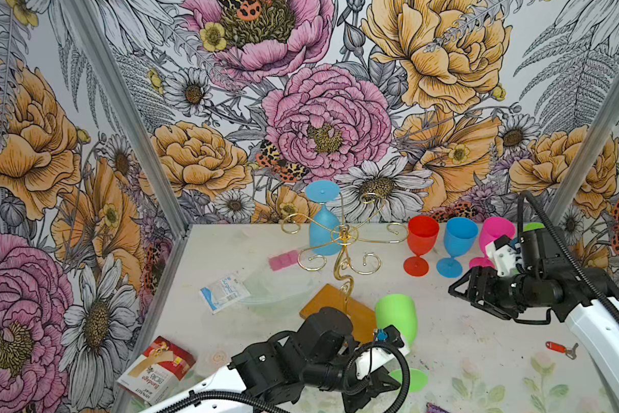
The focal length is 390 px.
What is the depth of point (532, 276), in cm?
63.4
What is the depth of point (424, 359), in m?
0.945
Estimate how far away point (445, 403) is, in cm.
88.6
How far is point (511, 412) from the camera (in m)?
0.869
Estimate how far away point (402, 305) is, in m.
0.756
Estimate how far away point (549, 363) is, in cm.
94.4
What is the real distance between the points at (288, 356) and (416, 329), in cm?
28.6
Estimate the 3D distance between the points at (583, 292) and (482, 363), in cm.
47.8
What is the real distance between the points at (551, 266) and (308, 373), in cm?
40.4
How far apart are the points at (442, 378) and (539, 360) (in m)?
0.247
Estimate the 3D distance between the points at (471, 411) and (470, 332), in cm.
20.5
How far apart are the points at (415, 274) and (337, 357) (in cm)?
57.7
